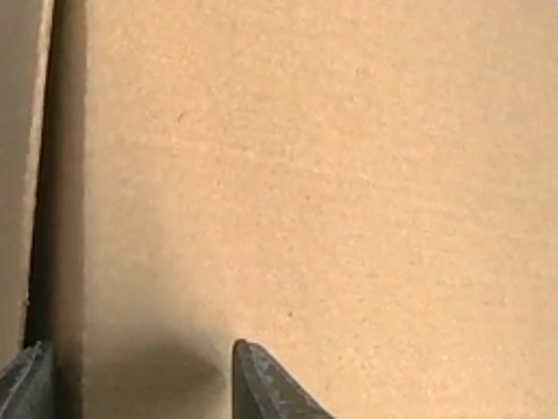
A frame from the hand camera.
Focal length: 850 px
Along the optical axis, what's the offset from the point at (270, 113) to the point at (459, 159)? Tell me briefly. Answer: Just about 0.035 meters.
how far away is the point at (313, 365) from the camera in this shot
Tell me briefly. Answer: Close to 0.169 meters.
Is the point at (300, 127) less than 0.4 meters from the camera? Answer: Yes
